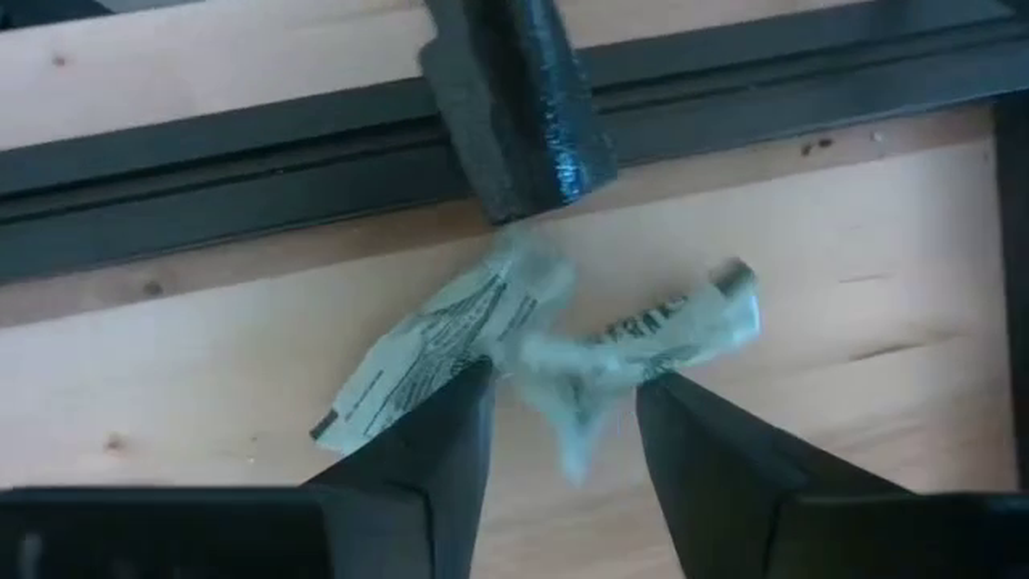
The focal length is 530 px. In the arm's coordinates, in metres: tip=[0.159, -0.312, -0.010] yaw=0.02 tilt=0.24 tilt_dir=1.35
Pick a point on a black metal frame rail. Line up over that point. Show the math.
Black metal frame rail: pixel (131, 193)
Going straight down, the gripper lands at: (566, 380)
Error right in the image ≈ -0.078 m
Error up in the image ≈ 0.038 m
Image right, in the arm's axes = (cos(yaw), sin(yaw)) = (cos(0.02), sin(0.02)) = (1.000, 0.020)
Image up, in the arm's axes = (-sin(yaw), cos(yaw)) = (-0.020, 1.000)
Move = error right · image right + error up · image up = -0.078 · (1.000, 0.020) + 0.038 · (-0.020, 1.000) = (-0.079, 0.036) m
Target = tip + move = (0.159, -0.312) + (-0.079, 0.036) = (0.080, -0.276) m
Distance to move = √((-0.079)² + 0.036²) = 0.087 m
Lined up to begin with (within 0.02 m)? 0.087 ≥ 0.02, so no
